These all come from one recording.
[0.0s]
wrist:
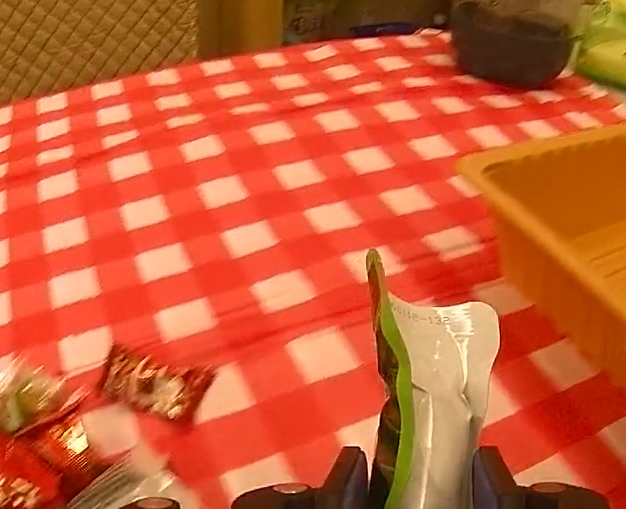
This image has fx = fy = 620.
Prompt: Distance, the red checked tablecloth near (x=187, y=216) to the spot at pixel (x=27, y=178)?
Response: 13.9 cm

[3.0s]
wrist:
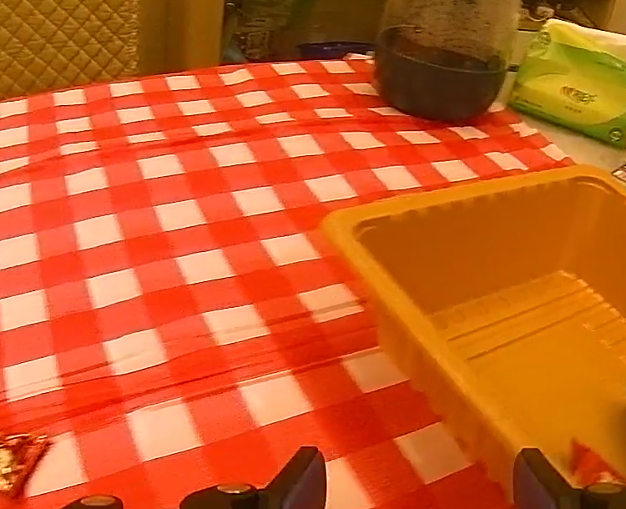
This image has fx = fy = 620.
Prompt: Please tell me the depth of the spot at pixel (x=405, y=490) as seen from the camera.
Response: 25.3 cm

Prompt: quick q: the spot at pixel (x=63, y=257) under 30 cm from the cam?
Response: no

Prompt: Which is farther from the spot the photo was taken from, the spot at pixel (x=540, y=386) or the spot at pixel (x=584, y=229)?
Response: the spot at pixel (x=584, y=229)

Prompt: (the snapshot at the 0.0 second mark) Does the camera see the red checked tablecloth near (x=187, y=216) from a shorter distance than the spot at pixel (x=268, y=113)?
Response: yes

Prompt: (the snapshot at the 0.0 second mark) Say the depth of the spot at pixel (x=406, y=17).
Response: 147.0 cm

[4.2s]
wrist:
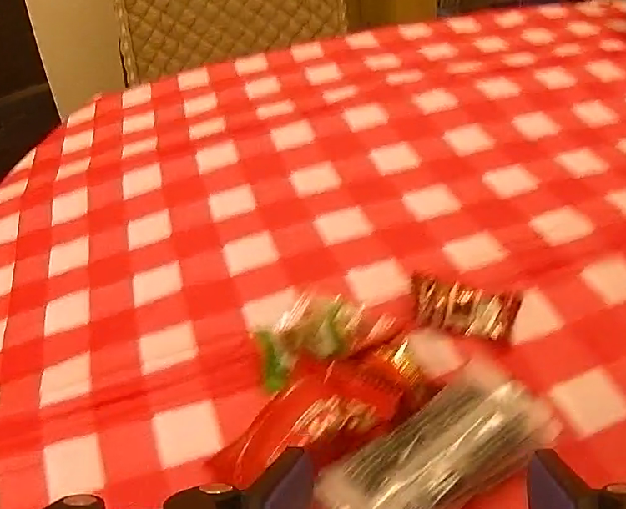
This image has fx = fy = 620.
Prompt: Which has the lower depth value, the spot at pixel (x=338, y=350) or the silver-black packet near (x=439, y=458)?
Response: the silver-black packet near (x=439, y=458)

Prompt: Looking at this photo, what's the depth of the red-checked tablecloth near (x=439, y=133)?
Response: 42.0 cm

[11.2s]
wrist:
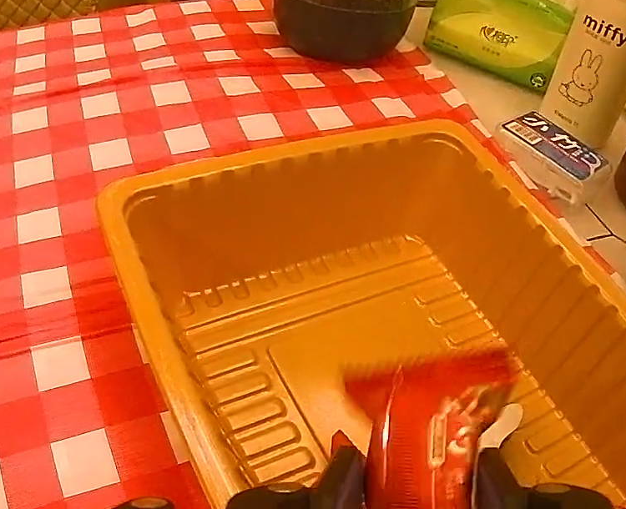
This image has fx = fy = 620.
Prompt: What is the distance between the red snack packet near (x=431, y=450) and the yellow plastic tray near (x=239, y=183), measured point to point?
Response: 20.1 cm

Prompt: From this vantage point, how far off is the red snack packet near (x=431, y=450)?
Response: 13.5 cm

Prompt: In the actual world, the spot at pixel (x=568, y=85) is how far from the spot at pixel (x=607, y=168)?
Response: 8.2 cm

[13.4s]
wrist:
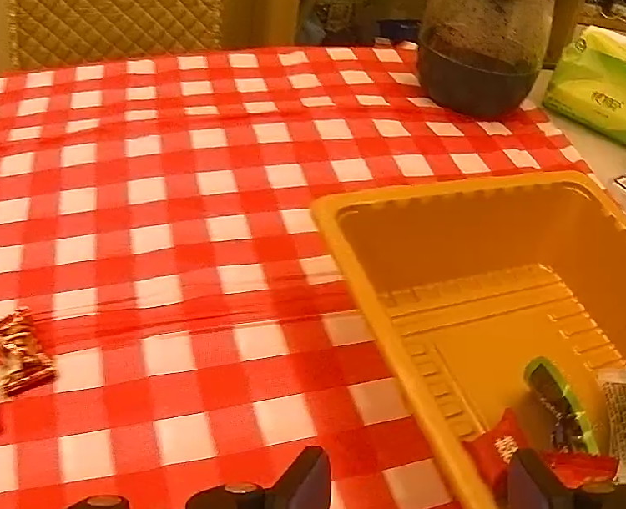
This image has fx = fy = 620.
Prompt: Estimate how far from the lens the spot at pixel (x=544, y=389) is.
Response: 31.4 cm

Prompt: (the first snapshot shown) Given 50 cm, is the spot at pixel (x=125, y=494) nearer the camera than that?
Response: yes

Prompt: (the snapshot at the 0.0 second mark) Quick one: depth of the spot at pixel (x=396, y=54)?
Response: 62.4 cm

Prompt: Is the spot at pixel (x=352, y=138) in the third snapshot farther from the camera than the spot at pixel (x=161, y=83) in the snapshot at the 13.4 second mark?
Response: no

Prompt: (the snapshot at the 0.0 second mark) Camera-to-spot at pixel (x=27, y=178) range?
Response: 42.5 cm

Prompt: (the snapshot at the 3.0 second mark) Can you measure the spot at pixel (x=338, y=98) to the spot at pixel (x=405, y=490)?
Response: 40.1 cm

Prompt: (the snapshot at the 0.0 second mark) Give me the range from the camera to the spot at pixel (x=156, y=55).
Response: 110.7 cm

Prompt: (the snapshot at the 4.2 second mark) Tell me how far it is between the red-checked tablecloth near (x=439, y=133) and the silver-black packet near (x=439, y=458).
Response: 26.8 cm

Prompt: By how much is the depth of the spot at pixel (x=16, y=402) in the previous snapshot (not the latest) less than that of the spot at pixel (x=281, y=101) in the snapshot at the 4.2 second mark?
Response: 22.3 cm

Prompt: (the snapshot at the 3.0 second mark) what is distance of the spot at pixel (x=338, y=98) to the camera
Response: 56.9 cm

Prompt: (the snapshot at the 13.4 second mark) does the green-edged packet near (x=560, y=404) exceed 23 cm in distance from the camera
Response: yes

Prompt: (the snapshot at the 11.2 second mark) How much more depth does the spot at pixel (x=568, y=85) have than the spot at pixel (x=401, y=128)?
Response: 11.7 cm

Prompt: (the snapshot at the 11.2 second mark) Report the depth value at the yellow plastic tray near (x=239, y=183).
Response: 30.9 cm

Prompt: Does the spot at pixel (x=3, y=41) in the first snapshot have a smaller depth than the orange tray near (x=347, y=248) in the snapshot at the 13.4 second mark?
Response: no

